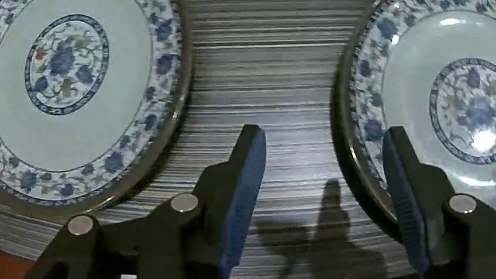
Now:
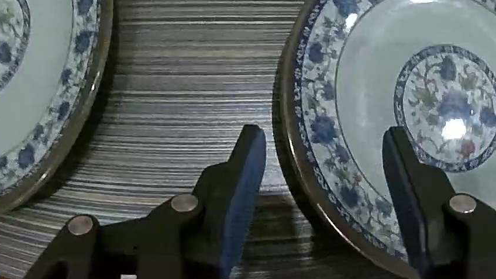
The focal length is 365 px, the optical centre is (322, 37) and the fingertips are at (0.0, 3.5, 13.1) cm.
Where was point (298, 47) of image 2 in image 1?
[351, 64]
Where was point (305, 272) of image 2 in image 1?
[359, 252]
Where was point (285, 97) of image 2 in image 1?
[343, 105]
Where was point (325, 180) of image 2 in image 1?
[377, 170]
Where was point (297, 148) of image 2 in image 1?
[354, 145]
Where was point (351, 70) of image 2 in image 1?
[394, 82]
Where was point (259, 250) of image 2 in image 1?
[314, 234]
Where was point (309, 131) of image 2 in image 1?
[363, 131]
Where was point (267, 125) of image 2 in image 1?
[326, 129]
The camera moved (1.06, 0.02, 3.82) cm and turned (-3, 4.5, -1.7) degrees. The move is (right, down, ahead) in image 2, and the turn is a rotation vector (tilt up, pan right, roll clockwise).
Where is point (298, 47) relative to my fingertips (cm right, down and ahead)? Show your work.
Match in image 1: (351, 64)
Lens distortion: small
Corrected for the turn = (351, 64) rotated by (3, -4.5, 1.7) degrees = (322, 45)
Shift in x = 322 − 298 = 24 px
Pixels from centre = 322 − 322 = 0 px
Depth = (focal length × move right − pixels from centre × move ahead) ÷ shift = (365 × 1.06 − 0 × 3.82) ÷ 24 = (386.9 − 0) ÷ 24 = 386.9 ÷ 24 = 16.1 cm
Right of the camera = (x − centre x) × depth ÷ focal length = (298 − 322) × 16.1 ÷ 365 = -1.1 cm
Down from the camera = (y − centre y) × depth ÷ focal length = (47 − 37) × 16.1 ÷ 365 = 0.4 cm
Offset = (right, down, depth) − fingertips = (-1.1, 0.4, 16.1) − (0.0, 3.5, 13.1) = (-1.1, -3.1, 3.0) cm
Is that point where the fingertips would close? no
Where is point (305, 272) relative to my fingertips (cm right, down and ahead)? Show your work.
Match in image 1: (359, 252)
Lens distortion: too large to triangulate
Estimated depth ≈ 14.2 cm
Right of the camera ≈ -0.8 cm
Down from the camera ≈ 10.8 cm
Offset = (right, down, depth) − fingertips = (-0.8, 10.8, 14.2) − (0.0, 3.5, 13.1) = (-0.8, 7.3, 1.1) cm
Is that point where the fingertips would close? no
